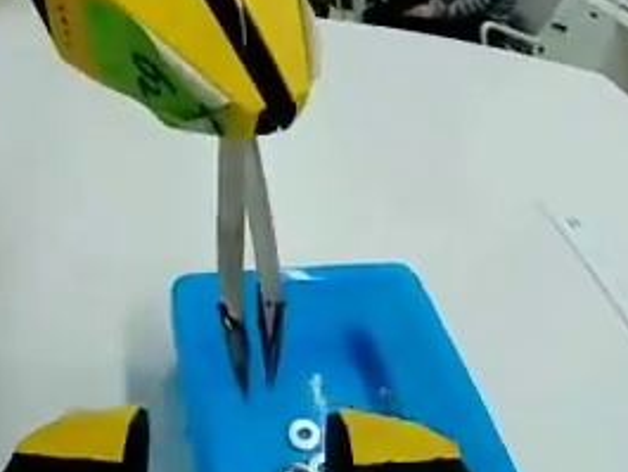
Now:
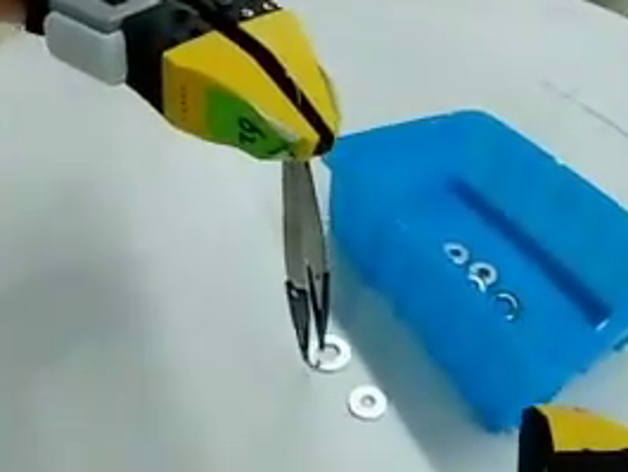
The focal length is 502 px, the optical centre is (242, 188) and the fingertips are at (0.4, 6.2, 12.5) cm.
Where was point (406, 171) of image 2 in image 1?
[310, 318]
